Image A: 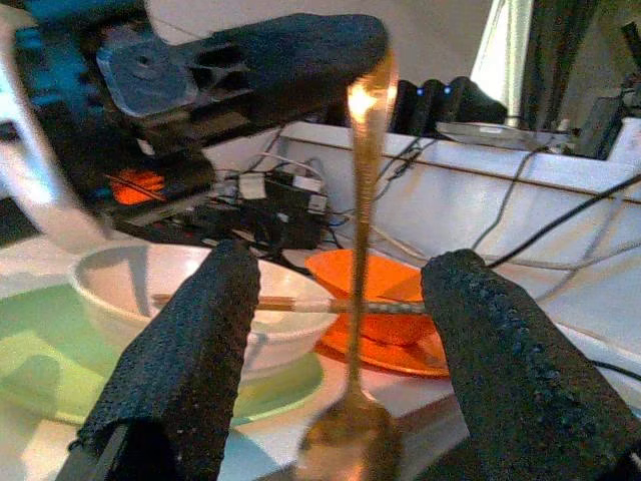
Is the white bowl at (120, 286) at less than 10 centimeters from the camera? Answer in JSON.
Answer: {"result": false}
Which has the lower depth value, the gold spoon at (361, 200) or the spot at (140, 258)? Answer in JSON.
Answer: {"result": "gold spoon at (361, 200)"}
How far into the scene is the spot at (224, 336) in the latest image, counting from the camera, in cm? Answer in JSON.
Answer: {"result_cm": 7.4}
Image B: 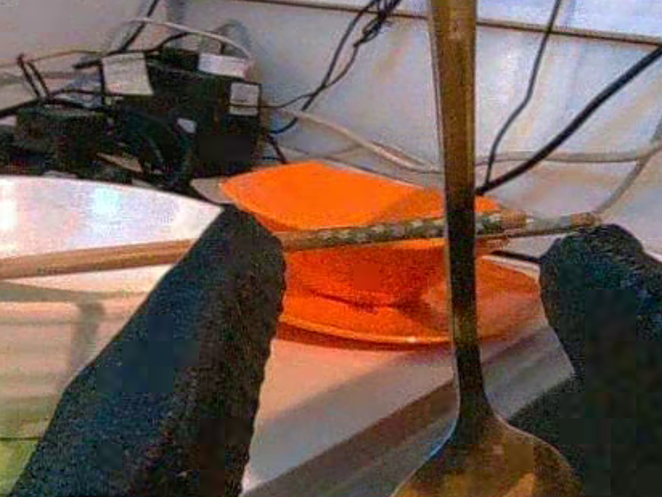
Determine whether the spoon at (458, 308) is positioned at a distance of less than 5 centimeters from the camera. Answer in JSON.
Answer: {"result": false}
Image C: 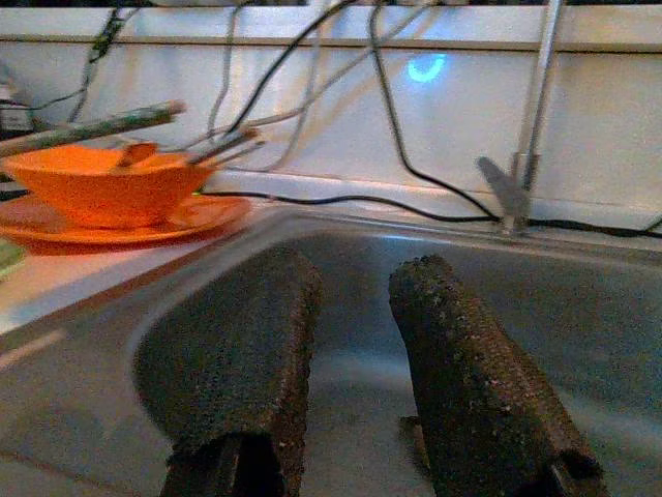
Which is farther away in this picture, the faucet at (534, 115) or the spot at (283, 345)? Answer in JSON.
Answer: {"result": "faucet at (534, 115)"}
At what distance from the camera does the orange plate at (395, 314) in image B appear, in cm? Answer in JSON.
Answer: {"result_cm": 38.8}
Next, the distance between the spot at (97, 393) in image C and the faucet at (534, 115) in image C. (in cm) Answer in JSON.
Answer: {"result_cm": 43.2}
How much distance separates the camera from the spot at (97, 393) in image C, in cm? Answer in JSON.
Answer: {"result_cm": 15.4}
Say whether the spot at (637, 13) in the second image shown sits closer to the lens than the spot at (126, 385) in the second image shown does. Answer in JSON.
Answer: {"result": false}
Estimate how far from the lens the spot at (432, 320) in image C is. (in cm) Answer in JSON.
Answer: {"result_cm": 7.9}
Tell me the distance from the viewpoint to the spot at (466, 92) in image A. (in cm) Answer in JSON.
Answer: {"result_cm": 65.8}
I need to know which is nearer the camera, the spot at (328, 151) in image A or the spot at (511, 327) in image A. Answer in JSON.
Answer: {"result": "spot at (511, 327) in image A"}
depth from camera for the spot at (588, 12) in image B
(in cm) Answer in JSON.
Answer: {"result_cm": 49.0}
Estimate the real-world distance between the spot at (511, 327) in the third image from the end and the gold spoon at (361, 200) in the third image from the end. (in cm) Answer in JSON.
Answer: {"result_cm": 8.7}
